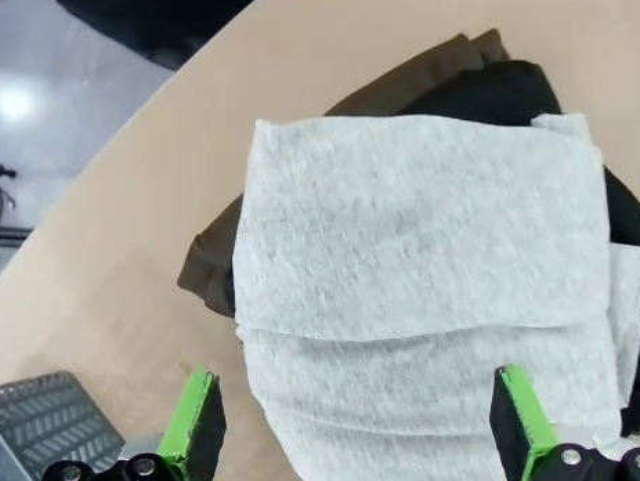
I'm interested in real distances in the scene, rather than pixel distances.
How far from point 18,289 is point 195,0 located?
328mm

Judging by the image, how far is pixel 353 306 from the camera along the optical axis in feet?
0.632

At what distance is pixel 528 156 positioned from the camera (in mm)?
184

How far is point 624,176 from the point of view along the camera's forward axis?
12.84 inches

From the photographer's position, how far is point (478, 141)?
190 millimetres

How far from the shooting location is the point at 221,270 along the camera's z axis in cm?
31.0

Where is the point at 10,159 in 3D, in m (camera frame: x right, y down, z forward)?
(-1.046, -0.260, 1.446)

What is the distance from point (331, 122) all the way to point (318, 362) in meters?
0.096

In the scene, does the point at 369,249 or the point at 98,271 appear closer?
the point at 369,249

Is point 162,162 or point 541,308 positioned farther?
point 162,162

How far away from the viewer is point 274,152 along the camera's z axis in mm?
189

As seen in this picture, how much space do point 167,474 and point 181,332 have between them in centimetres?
30.5

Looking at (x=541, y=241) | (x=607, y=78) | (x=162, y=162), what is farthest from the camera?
(x=162, y=162)

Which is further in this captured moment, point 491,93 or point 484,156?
point 491,93

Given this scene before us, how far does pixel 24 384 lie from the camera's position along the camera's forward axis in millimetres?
347

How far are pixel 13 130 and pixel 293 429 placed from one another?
1.674 m

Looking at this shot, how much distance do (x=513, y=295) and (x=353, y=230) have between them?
68mm

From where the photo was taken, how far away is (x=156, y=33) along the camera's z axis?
18.62 inches

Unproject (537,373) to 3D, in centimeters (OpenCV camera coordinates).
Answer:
(9.0, 5.7, 19.2)

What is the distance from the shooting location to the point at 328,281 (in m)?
0.194

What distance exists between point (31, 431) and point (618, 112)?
1.661ft

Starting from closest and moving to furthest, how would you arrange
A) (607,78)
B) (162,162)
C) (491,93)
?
(491,93)
(607,78)
(162,162)

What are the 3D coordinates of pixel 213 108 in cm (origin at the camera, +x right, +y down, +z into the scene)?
(-8.5, -10.4, 38.3)
